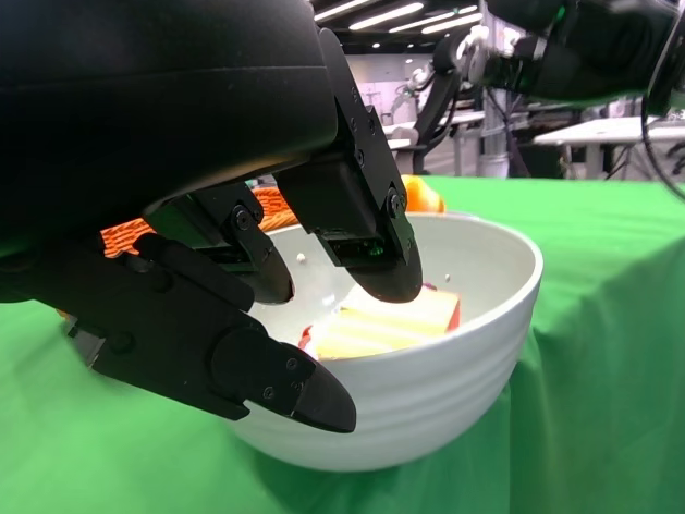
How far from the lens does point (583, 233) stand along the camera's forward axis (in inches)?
19.90

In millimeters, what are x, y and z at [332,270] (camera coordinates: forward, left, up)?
(332, 7, -11)

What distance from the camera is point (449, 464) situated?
0.729ft

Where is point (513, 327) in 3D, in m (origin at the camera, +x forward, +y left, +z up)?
(0.166, -0.067, -0.028)

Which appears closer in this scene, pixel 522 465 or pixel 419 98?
pixel 522 465

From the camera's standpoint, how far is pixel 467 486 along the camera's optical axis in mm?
228

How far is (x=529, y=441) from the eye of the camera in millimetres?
294

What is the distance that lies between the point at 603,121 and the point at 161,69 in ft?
6.612

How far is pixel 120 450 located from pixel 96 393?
0.249 feet

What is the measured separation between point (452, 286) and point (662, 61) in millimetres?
202

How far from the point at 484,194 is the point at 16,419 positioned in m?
0.689

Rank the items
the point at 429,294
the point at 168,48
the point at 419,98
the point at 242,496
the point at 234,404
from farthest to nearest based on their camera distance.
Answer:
the point at 419,98
the point at 429,294
the point at 242,496
the point at 234,404
the point at 168,48

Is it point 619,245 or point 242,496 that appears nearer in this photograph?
point 242,496

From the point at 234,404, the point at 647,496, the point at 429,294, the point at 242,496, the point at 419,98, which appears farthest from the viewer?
the point at 419,98

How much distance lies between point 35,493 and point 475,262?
28.3 cm

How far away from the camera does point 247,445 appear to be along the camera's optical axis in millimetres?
241

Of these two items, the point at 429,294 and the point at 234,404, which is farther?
the point at 429,294

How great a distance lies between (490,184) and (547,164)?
2425mm

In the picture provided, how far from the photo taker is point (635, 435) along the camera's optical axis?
418 millimetres

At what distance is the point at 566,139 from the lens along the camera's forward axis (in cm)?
142.9

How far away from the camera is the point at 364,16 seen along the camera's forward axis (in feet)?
17.931

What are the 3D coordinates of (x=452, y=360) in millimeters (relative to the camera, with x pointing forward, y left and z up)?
(151, -39, -37)

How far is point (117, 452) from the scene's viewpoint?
24.7cm
